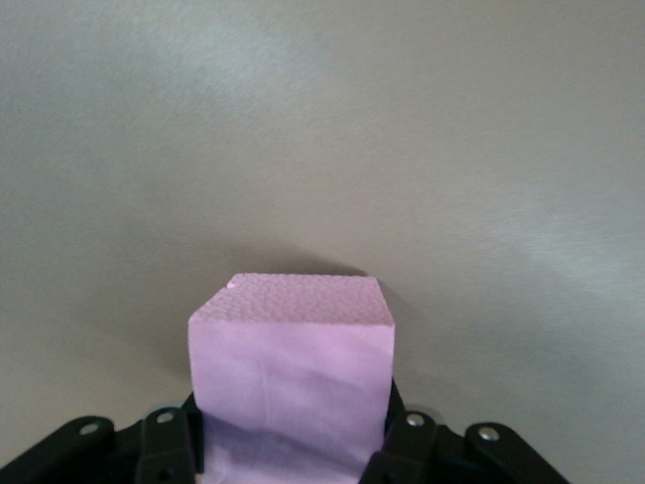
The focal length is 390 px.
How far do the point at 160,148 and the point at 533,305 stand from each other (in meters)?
0.171

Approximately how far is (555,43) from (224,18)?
12.9 cm

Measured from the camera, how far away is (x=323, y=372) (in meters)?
0.114

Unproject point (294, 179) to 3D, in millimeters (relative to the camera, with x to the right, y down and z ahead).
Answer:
(-13, -28, 163)

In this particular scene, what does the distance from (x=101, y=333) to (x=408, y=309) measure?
0.463 feet

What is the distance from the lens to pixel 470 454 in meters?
0.105

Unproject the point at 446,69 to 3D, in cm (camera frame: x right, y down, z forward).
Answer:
(4.7, -6.9, 15.2)

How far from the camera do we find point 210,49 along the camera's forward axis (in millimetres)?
157

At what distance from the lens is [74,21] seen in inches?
6.24

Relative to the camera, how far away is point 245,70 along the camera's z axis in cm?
15.7

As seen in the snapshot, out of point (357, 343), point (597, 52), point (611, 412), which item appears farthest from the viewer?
point (611, 412)

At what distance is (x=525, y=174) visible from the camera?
156mm

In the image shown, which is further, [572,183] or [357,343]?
[572,183]

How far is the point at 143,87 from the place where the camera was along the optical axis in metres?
0.161

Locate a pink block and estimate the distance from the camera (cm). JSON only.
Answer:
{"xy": [293, 378], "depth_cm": 11.5}

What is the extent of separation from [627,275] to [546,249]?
0.035 m

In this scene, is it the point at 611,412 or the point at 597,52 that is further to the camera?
the point at 611,412

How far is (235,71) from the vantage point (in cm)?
15.7
